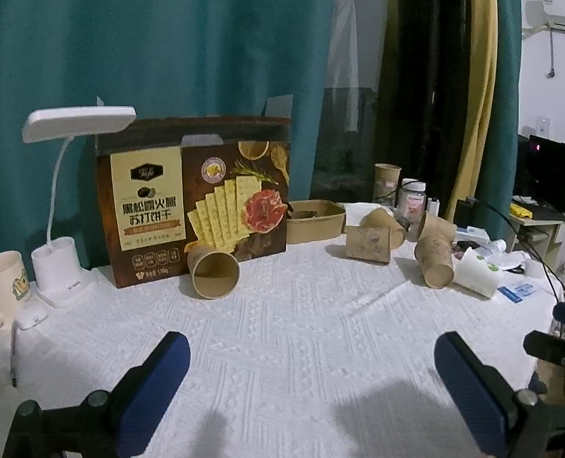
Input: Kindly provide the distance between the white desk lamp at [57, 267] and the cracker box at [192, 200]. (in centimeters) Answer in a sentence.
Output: Taking depth into account, the white desk lamp at [57, 267] and the cracker box at [192, 200] are 26.3 cm apart.
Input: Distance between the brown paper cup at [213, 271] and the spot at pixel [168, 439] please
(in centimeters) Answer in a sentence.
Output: distance from the brown paper cup at [213, 271] to the spot at pixel [168, 439] is roughly 28.4 cm
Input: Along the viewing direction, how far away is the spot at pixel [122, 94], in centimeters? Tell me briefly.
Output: The spot at pixel [122, 94] sits 43.7 cm from the camera.
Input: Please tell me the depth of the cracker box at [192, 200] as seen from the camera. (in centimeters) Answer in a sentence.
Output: The z-distance from the camera to the cracker box at [192, 200] is 46.3 cm.
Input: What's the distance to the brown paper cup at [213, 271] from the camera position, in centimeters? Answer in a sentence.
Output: The range from the camera to the brown paper cup at [213, 271] is 46.4 cm.
